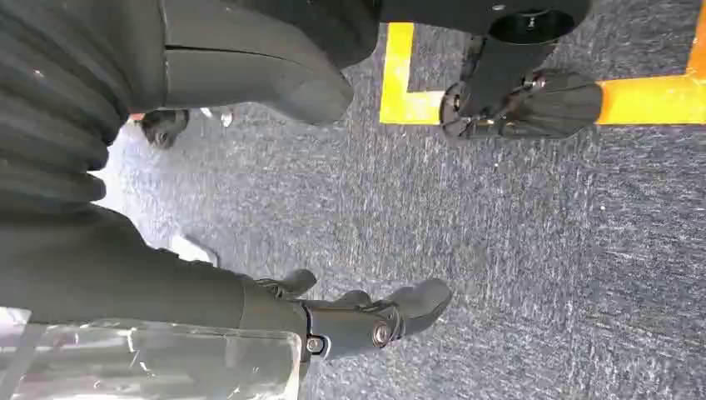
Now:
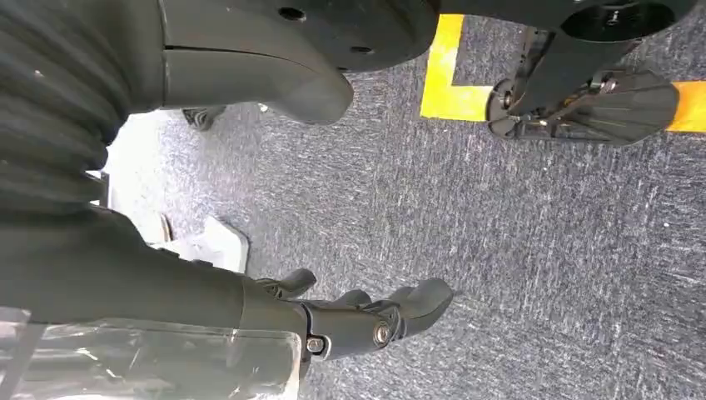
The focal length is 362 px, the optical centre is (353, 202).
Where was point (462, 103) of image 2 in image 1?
[418, 108]
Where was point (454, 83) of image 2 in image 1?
[409, 90]
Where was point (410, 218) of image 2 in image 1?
[376, 221]
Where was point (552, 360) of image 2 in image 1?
[515, 343]
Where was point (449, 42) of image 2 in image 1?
[402, 51]
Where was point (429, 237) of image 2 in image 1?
[395, 237]
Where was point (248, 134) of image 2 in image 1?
[212, 150]
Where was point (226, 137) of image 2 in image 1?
[189, 154]
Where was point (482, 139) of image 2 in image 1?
[438, 141]
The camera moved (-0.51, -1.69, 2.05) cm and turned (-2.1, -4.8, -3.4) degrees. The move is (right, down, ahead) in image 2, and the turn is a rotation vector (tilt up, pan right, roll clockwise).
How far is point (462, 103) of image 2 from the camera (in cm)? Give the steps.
In image 1: (418, 108)
Lens distortion: small
Corrected for the turn = (418, 108) rotated by (2.1, 4.8, 3.4) degrees = (457, 97)
Disparity in y = 97 - 103 = -6 px, too small to triangulate
Estimated depth ≈ 65.5 cm
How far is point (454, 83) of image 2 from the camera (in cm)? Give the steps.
In image 1: (409, 90)
Lens distortion: small
Corrected for the turn = (409, 90) rotated by (2.1, 4.8, 3.4) degrees = (449, 78)
Disparity in x = 449 - 454 = -5 px, too small to triangulate
Estimated depth ≈ 66.6 cm
